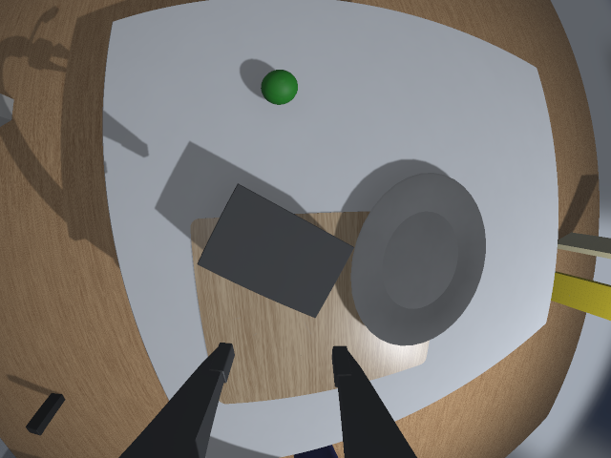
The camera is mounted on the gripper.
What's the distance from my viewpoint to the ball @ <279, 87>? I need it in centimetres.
About 25.6 cm.
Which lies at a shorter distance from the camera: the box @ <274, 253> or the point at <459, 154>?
The box @ <274, 253>.
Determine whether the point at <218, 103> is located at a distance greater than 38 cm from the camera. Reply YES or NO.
NO.
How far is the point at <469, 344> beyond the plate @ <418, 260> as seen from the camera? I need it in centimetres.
About 6.7 cm.
